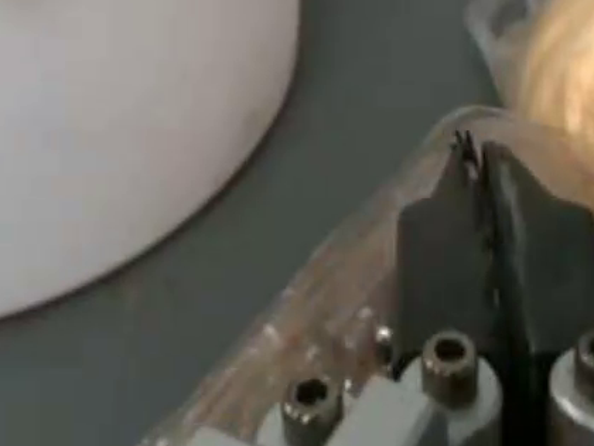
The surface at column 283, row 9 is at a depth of 23 cm.
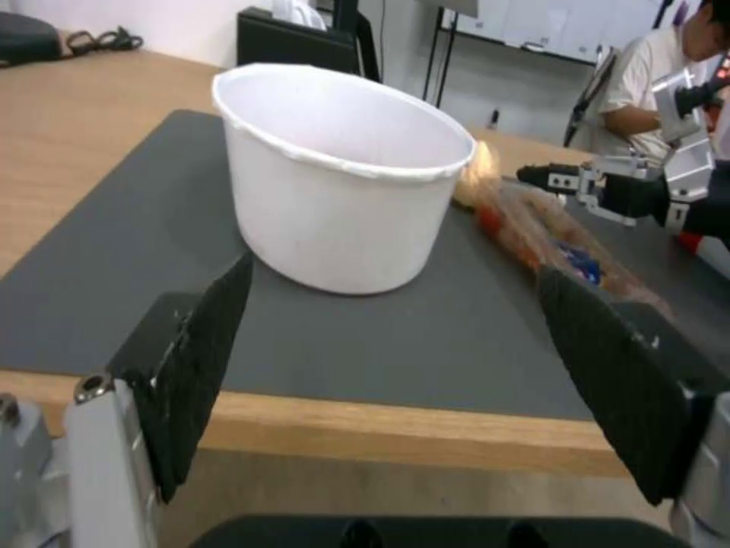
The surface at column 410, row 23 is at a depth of 272 cm.
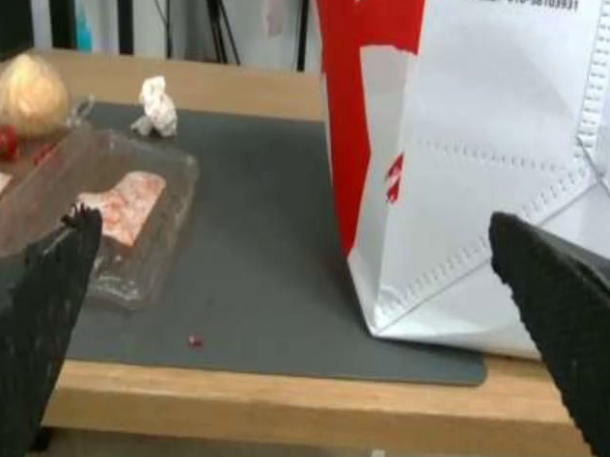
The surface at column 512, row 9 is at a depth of 25 cm.
